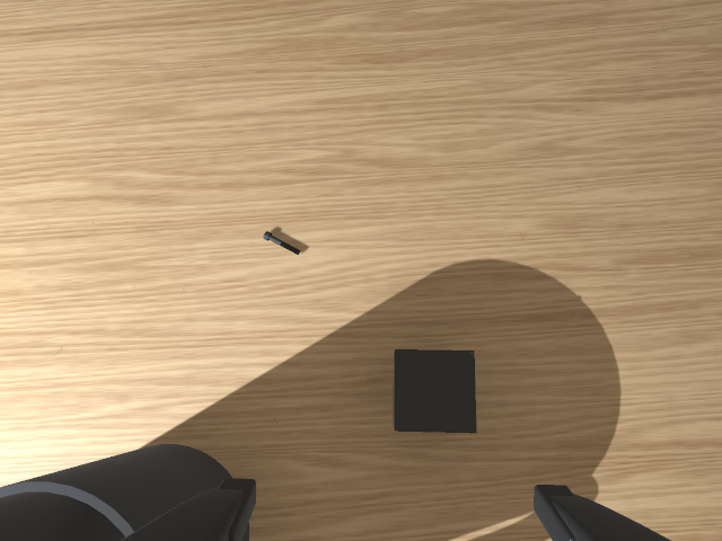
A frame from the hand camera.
(1) camera distance: the bolt at pixel (280, 242) less than the cube at pixel (434, 391)?
Solution: Nope
(2) What is the distance between the camera and the surface at (105, 309)? Roughly is fine.
Solution: Maybe 28 centimeters.
(3) How much distance separates the camera from the surface at (518, 259)? Roughly is fine.
Solution: Approximately 27 centimeters.
(4) Check whether the distance from the camera to the surface at (713, 506) is below 50 centimeters.
Solution: Yep
